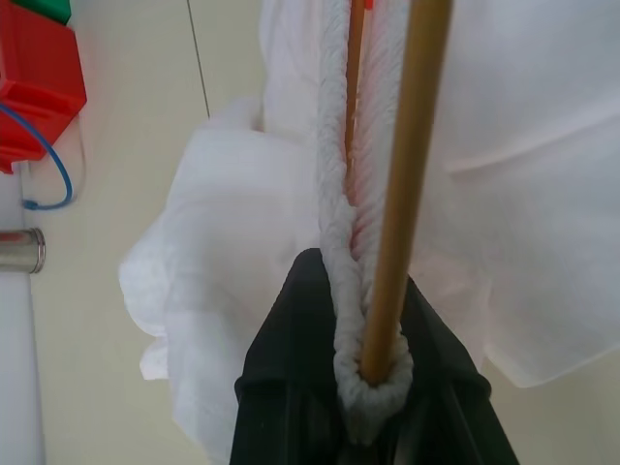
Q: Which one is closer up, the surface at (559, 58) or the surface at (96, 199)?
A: the surface at (559, 58)
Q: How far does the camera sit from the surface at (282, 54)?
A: approx. 19.6 cm
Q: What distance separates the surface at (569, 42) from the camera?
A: approx. 14.9 cm
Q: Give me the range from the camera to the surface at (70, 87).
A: approx. 41.3 cm
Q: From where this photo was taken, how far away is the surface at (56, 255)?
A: approx. 47.3 cm
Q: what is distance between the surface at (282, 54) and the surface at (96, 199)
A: approx. 30.9 cm
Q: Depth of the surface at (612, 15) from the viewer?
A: approx. 14.1 cm
